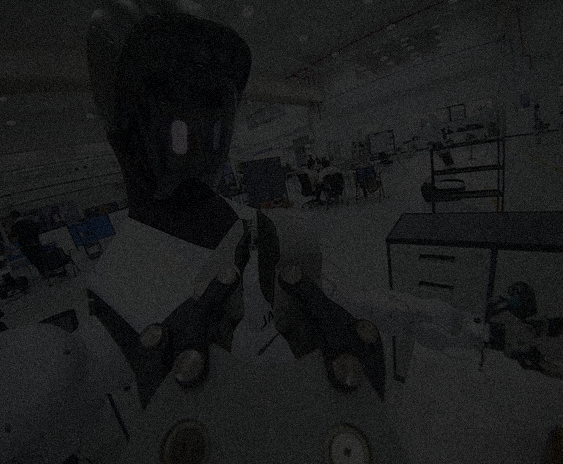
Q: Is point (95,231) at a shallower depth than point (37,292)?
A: No.
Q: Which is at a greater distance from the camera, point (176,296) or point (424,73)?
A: Of point (176,296) and point (424,73), the more remote from the camera is point (424,73).
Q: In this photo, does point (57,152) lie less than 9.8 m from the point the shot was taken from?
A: Yes.
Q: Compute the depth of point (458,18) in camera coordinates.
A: Point (458,18) sits 4.20 m from the camera.
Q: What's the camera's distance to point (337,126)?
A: Point (337,126) lies at roughly 6.62 m from the camera.
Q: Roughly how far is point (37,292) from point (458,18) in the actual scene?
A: The segment joining point (37,292) and point (458,18) has a length of 10.51 m.
